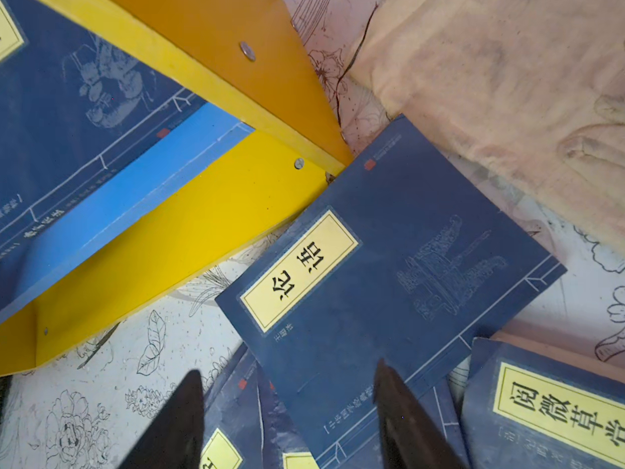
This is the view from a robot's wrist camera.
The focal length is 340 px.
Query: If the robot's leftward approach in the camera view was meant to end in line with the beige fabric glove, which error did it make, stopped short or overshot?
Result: Overshot.
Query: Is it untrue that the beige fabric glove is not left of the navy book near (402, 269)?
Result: No.
